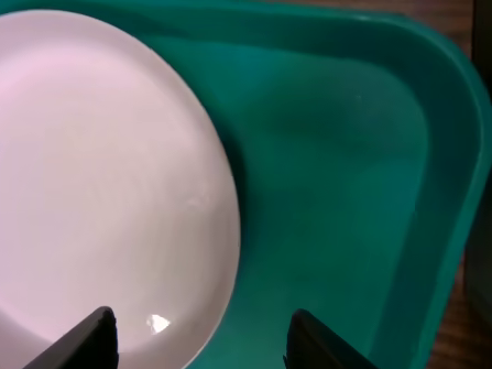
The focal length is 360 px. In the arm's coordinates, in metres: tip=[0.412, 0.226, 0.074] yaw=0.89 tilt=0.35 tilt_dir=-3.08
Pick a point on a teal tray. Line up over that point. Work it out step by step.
Teal tray: at (348, 165)
Where the gripper would land: (233, 258)
Error right in the picture ≈ 0.045 m
Error up in the picture ≈ 0.039 m
Picture right, in the arm's axes = (cos(yaw), sin(yaw)) = (cos(0.89), sin(0.89)) = (0.629, 0.777)
Picture up, in the arm's axes = (-sin(yaw), cos(yaw)) = (-0.777, 0.629)
Move = error right × picture right + error up × picture up = 0.045 × (0.629, 0.777) + 0.039 × (-0.777, 0.629) = (-0.002, 0.059) m
Goal = tip + move = (0.412, 0.226) + (-0.002, 0.059) = (0.410, 0.285) m
Length of the move = √((-0.002)² + 0.059²) = 0.059 m
Already lined up (within 0.02 m)? 0.059 ≥ 0.02, so no
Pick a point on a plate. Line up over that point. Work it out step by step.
Plate: at (61, 188)
Where the gripper would land: (233, 258)
Error right in the picture ≈ -0.095 m
Error up in the picture ≈ 0.023 m
Picture right, in the arm's axes = (cos(yaw), sin(yaw)) = (cos(0.89), sin(0.89)) = (0.629, 0.777)
Picture up, in the arm's axes = (-sin(yaw), cos(yaw)) = (-0.777, 0.629)
Move = error right × picture right + error up × picture up = -0.095 × (0.629, 0.777) + 0.023 × (-0.777, 0.629) = (-0.078, -0.059) m
Goal = tip + move = (0.412, 0.226) + (-0.078, -0.059) = (0.334, 0.167) m
Length of the move = √((-0.078)² + (-0.059)²) = 0.098 m
Already lined up (within 0.02 m)? 0.098 ≥ 0.02, so no
